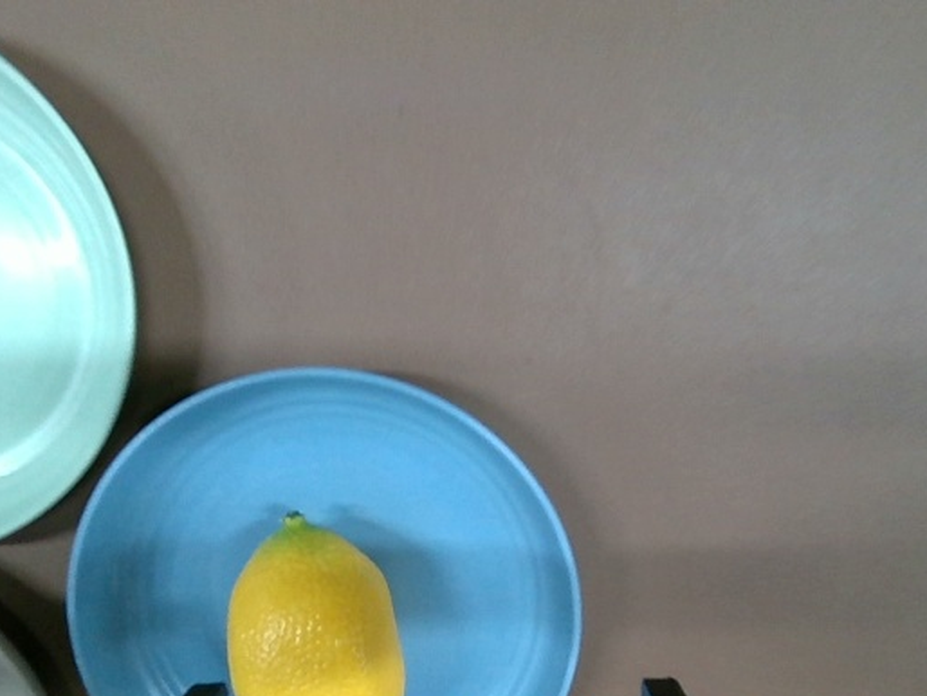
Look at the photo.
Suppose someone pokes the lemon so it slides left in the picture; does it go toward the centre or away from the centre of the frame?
away from the centre
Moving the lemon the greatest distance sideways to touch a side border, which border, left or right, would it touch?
right
